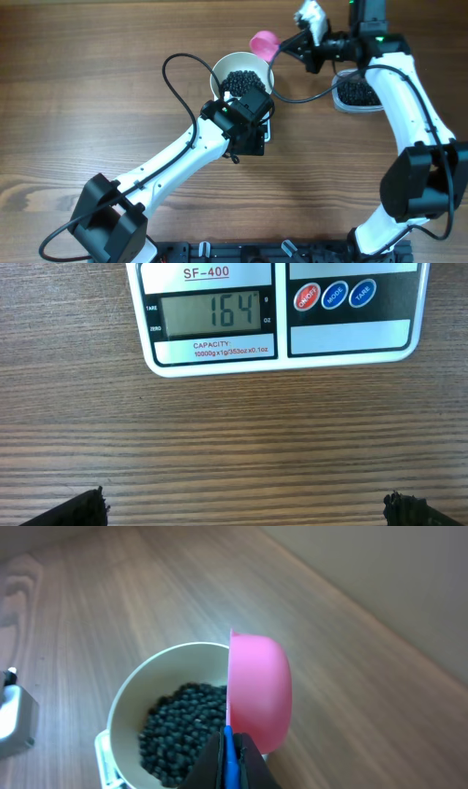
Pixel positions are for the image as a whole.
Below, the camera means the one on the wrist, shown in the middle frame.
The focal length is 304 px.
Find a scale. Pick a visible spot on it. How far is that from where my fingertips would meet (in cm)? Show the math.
Where the fingertips would meet: pixel (250, 509), depth ≈ 9.5 cm
Scale: pixel (280, 338), depth ≈ 16.3 cm
Forward = object depth - fingertip depth = 16.3 - 9.5 = 6.8 cm
Right of the fingertips ≈ 1.6 cm
Down from the fingertips ≈ -6.8 cm
Total distance = √(forward² + right² + down²) = √(6.8² + 1.6² + (-6.8)²) = 9.7 cm
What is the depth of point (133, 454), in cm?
19.9
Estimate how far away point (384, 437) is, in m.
0.198
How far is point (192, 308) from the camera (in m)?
0.156
